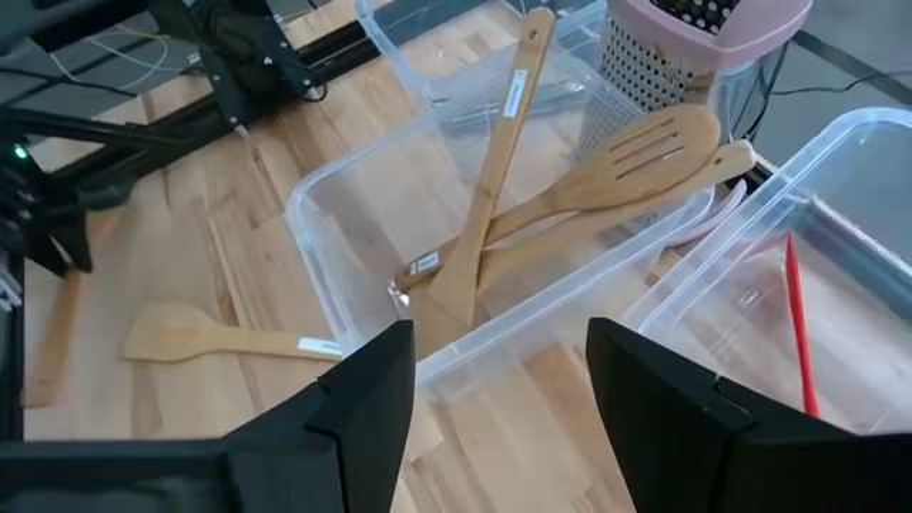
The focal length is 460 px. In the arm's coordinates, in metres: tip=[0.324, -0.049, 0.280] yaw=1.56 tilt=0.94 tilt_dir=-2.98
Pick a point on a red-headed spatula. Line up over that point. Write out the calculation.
Red-headed spatula: pixel (798, 321)
Spot straight below the gripper: (565, 480)
Offset right in the picture ≈ 0.194 m
Offset up in the picture ≈ 0.109 m
Picture right, in the arm's axes = (cos(yaw), sin(yaw)) = (cos(1.56), sin(1.56)) = (0.011, 1.000)
Picture up, in the arm's axes = (-sin(yaw), cos(yaw)) = (-1.000, 0.011)
Move = offset right × picture right + offset up × picture up = 0.194 × (0.011, 1.000) + 0.109 × (-1.000, 0.011) = (-0.107, 0.195) m
Goal = tip + move = (0.324, -0.049) + (-0.107, 0.195) = (0.217, 0.146) m
Length of the move = √((-0.107)² + 0.195²) = 0.222 m
Already lined up (within 0.02 m)? 0.222 ≥ 0.02, so no
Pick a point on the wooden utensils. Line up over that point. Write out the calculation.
Wooden utensils: pixel (570, 201)
Spot straight below the gripper: (565, 480)
Offset right in the picture ≈ 0.027 m
Offset up in the picture ≈ 0.168 m
Picture right, in the arm's axes = (cos(yaw), sin(yaw)) = (cos(1.56), sin(1.56)) = (0.011, 1.000)
Picture up, in the arm's axes = (-sin(yaw), cos(yaw)) = (-1.000, 0.011)
Move = offset right × picture right + offset up × picture up = 0.027 × (0.011, 1.000) + 0.168 × (-1.000, 0.011) = (-0.168, 0.029) m
Goal = tip + move = (0.324, -0.049) + (-0.168, 0.029) = (0.156, -0.020) m
Length of the move = √((-0.168)² + 0.029²) = 0.170 m
Already lined up (within 0.02 m)? 0.170 ≥ 0.02, so no
